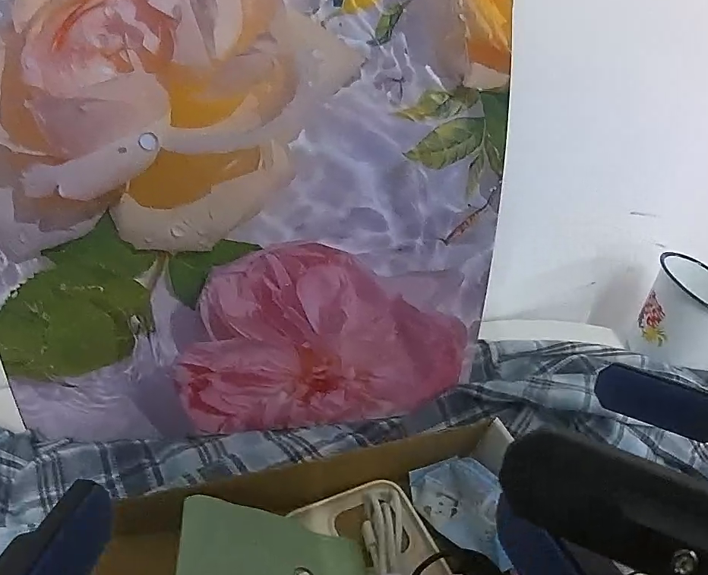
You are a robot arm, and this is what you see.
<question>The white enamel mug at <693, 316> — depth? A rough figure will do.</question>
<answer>0.32 metres.</answer>
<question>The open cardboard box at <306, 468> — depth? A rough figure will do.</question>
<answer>0.22 metres.</answer>
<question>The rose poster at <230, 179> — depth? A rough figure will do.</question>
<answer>0.22 metres.</answer>
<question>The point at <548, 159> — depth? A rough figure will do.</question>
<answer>0.34 metres.</answer>
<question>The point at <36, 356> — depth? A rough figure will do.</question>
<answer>0.22 metres.</answer>
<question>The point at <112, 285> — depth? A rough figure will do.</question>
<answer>0.22 metres.</answer>
